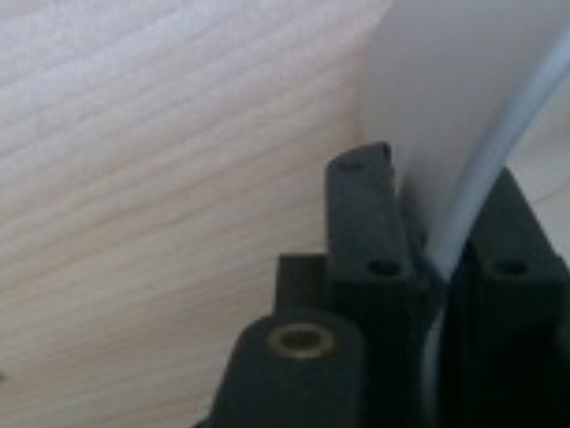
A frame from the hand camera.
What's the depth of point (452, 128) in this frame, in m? around 0.090 metres
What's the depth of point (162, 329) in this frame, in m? around 0.204 metres
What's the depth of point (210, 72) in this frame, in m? around 0.195 metres
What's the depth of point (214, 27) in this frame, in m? around 0.194 metres
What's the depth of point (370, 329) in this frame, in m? around 0.079 metres
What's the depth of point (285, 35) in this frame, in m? around 0.195 metres
